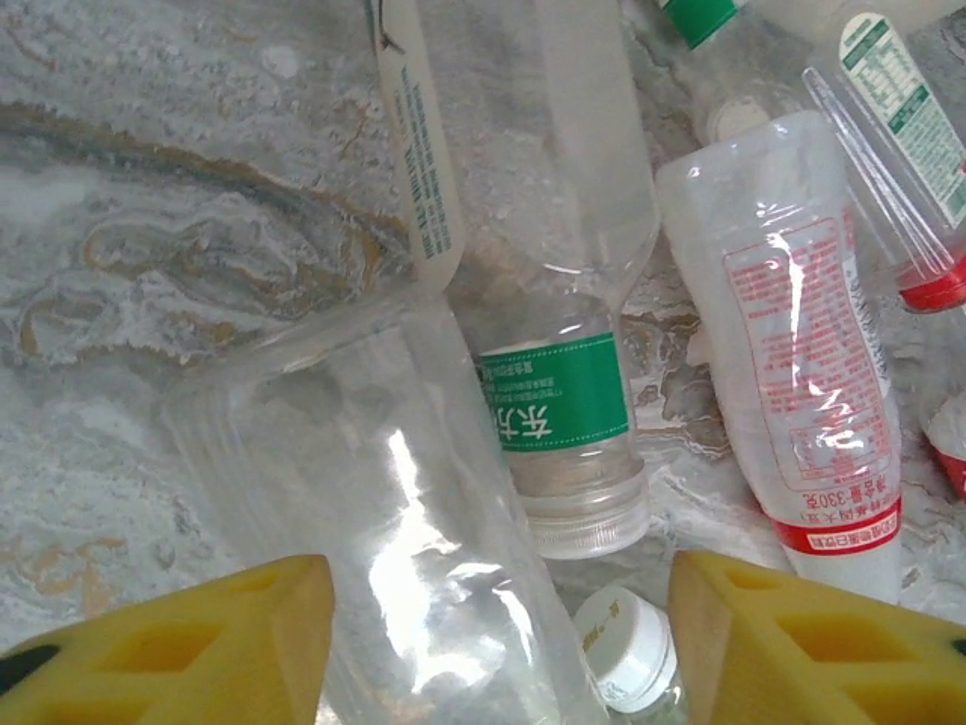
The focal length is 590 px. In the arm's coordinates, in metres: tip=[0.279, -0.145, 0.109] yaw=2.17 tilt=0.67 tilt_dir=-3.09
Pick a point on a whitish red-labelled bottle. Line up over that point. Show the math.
Whitish red-labelled bottle: at (793, 379)
Going straight down, the gripper lands at: (378, 511)
Error right in the picture ≈ 0.118 m
Error up in the picture ≈ 0.040 m
Picture right, in the arm's axes = (cos(yaw), sin(yaw)) = (cos(2.17), sin(2.17)) = (-0.564, 0.826)
Picture up, in the arm's axes = (-sin(yaw), cos(yaw)) = (-0.826, -0.564)
Move = error right × picture right + error up × picture up = 0.118 × (-0.564, 0.826) + 0.040 × (-0.826, -0.564) = (-0.100, 0.075) m
Goal = tip + move = (0.279, -0.145) + (-0.100, 0.075) = (0.179, -0.070) m
Length of the move = √((-0.100)² + 0.075²) = 0.125 m
Already lined up (within 0.02 m)? 0.125 ≥ 0.02, so no
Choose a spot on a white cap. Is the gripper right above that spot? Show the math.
White cap: at (627, 642)
Going straight down, the gripper lands at: (378, 511)
Error right in the picture ≈ 0.060 m
Error up in the picture ≈ -0.033 m
Picture right, in the arm's axes = (cos(yaw), sin(yaw)) = (cos(2.17), sin(2.17)) = (-0.564, 0.826)
Picture up, in the arm's axes = (-sin(yaw), cos(yaw)) = (-0.826, -0.564)
Move = error right × picture right + error up × picture up = 0.060 × (-0.564, 0.826) + (-0.033) × (-0.826, -0.564) = (-0.007, 0.068) m
Goal = tip + move = (0.279, -0.145) + (-0.007, 0.068) = (0.272, -0.077) m
Length of the move = √((-0.007)² + 0.068²) = 0.068 m
Lined up (within 0.02 m)? 0.068 ≥ 0.02, so no
